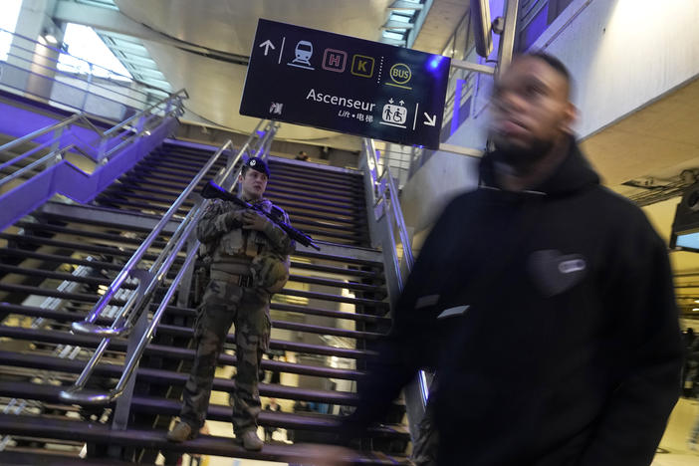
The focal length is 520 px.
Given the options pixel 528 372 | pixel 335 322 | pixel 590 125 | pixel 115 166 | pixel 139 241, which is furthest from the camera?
pixel 335 322

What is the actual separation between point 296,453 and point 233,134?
71.8ft

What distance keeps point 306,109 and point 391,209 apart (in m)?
2.93

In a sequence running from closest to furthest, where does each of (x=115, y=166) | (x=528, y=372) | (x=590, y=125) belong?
(x=528, y=372), (x=590, y=125), (x=115, y=166)

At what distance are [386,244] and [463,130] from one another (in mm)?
2499

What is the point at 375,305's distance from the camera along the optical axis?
5.98 meters

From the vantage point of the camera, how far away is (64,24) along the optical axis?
16000mm

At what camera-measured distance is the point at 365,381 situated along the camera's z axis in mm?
1132

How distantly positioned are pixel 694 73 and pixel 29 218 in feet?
22.9

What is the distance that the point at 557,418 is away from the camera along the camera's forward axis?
2.80ft

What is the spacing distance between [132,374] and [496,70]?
134 inches

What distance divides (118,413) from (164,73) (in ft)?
54.3

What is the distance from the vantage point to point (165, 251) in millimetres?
4246

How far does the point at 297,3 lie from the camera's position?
41.9ft

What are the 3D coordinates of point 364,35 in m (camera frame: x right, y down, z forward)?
(0.42, -5.35, 13.99)

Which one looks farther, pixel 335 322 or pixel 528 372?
pixel 335 322

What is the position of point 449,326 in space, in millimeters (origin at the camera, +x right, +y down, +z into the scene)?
(203, 189, 1050)

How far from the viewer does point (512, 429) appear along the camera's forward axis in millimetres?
865

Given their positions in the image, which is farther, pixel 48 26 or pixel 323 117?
pixel 48 26

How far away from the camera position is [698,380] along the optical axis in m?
7.21

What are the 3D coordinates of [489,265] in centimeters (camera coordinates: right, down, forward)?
(27, 6, 100)

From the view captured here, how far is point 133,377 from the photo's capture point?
368cm
